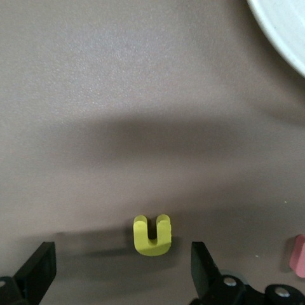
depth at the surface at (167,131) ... 14.7 centimetres
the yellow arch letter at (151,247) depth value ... 15.2 centimetres
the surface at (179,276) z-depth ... 16.5 centimetres
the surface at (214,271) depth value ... 11.8 centimetres
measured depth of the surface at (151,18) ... 13.5 centimetres
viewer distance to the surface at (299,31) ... 13.2 centimetres
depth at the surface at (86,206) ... 15.3 centimetres
